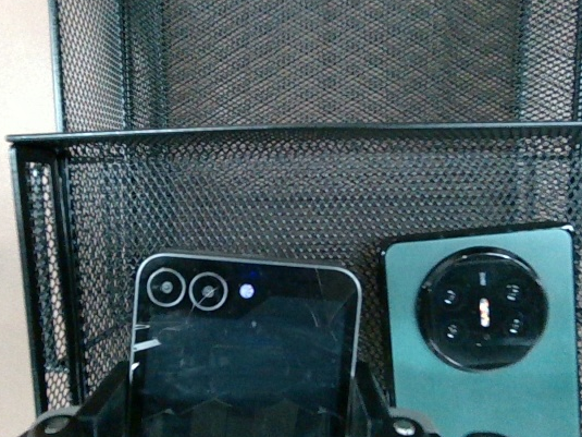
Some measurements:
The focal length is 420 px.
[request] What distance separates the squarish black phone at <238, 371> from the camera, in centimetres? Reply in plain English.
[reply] The depth of the squarish black phone at <238, 371> is 13 cm.
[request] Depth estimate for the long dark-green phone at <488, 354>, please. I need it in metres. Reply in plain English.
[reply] The distance between the lens and the long dark-green phone at <488, 354> is 0.16 m.
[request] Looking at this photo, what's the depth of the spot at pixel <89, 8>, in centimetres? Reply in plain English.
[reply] From where the picture was taken, the spot at pixel <89, 8> is about 18 cm away.
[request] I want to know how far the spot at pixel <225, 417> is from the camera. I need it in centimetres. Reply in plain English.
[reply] The z-distance from the camera to the spot at pixel <225, 417> is 13 cm.
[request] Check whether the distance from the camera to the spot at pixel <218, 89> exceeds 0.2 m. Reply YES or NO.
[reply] YES.
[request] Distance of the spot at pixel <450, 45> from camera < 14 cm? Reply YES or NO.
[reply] NO.
